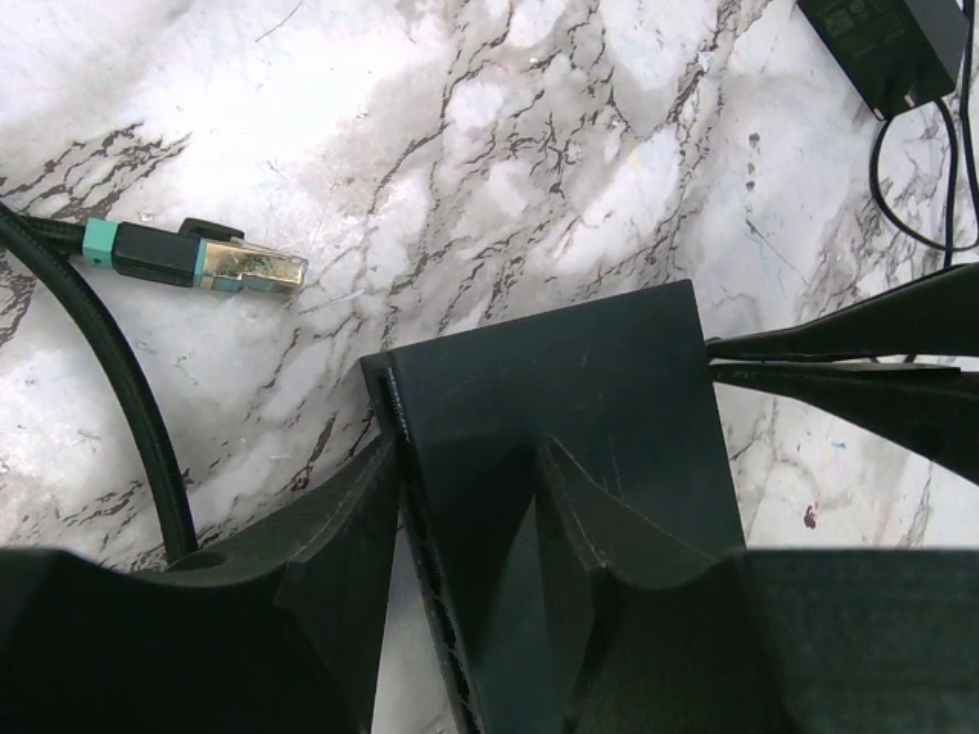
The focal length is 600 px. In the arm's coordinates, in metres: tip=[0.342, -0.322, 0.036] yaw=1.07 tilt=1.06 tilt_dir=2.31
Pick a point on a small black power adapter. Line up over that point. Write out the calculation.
Small black power adapter: pixel (898, 49)
Spot straight below the gripper: (467, 450)
Error right in the image ~ 0.201 m
Error up in the image ~ 0.167 m
Image right, in the arm's axes = (cos(yaw), sin(yaw)) = (cos(1.07), sin(1.07)) = (0.480, 0.877)
Image up, in the arm's axes = (-sin(yaw), cos(yaw)) = (-0.877, 0.480)
Move = error right * image right + error up * image up = 0.201 * (0.480, 0.877) + 0.167 * (-0.877, 0.480) = (-0.050, 0.256) m
Target = tip + move = (0.342, -0.322) + (-0.050, 0.256) = (0.292, -0.066) m
Length of the move = sqrt((-0.050)**2 + 0.256**2) = 0.261 m
Already lined up (within 0.02 m)? 0.261 >= 0.02, so no
